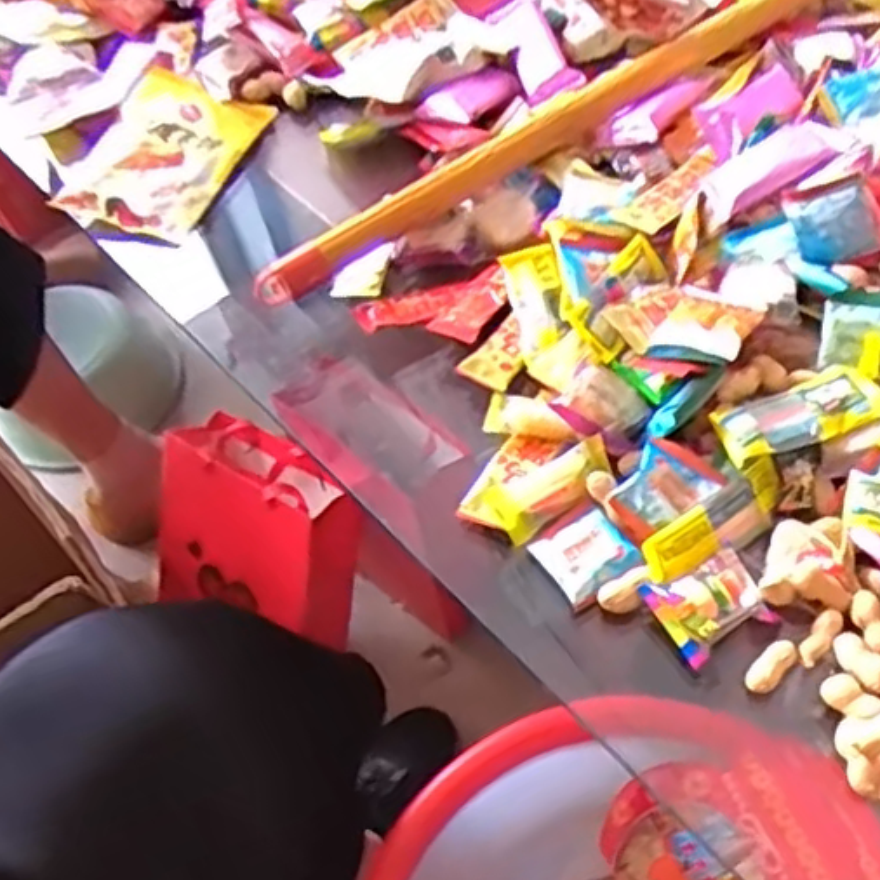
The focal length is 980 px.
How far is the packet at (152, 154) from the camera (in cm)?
72.5
